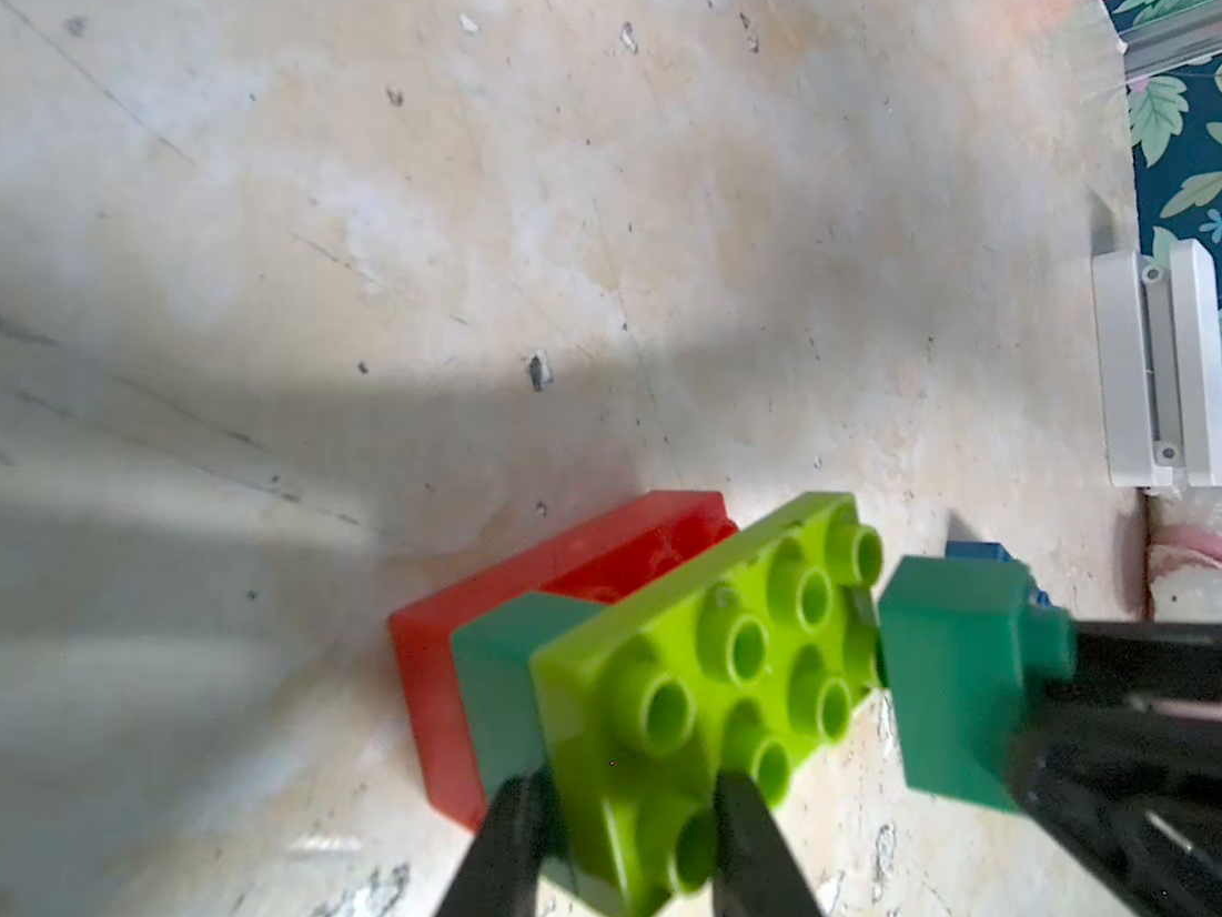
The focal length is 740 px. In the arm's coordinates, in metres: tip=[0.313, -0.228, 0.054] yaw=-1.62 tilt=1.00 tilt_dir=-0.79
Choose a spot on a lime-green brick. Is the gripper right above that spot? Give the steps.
Lime-green brick: pixel (715, 698)
Where the gripper would land: (450, 751)
Offset right in the image ≈ 0.002 m
Offset up in the image ≈ 0.014 m
Image right, in the arm's axes = (cos(yaw), sin(yaw)) = (cos(-1.62), sin(-1.62)) = (-0.049, -0.999)
Image up, in the arm's axes = (-sin(yaw), cos(yaw)) = (0.999, -0.049)
Move = offset right * image right + offset up * image up = 0.002 * (-0.049, -0.999) + 0.014 * (0.999, -0.049) = (0.014, -0.003) m
Target = tip + move = (0.313, -0.228) + (0.014, -0.003) = (0.327, -0.231) m
Length of the move = sqrt(0.014^2 + (-0.003)^2) = 0.014 m
Lined up (within 0.02 m)? 0.014 < 0.02, so yes
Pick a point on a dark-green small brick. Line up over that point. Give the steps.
Dark-green small brick: pixel (501, 677)
Where the gripper would land: (450, 751)
Offset right in the image ≈ -0.016 m, ignoring height (the point only appears right of the landing spot because of the viewpoint)
Offset up in the image ≈ 0.016 m
Image right, in the arm's axes = (cos(yaw), sin(yaw)) = (cos(-1.62), sin(-1.62)) = (-0.049, -0.999)
Image up, in the arm's axes = (-sin(yaw), cos(yaw)) = (0.999, -0.049)
Move = offset right * image right + offset up * image up = -0.016 * (-0.049, -0.999) + 0.016 * (0.999, -0.049) = (0.017, 0.015) m
Target = tip + move = (0.313, -0.228) + (0.017, 0.015) = (0.330, -0.213) m
Length of the move = sqrt(0.017^2 + 0.015^2) = 0.023 m
Lined up already (within 0.02 m)? 0.023 >= 0.02, so no
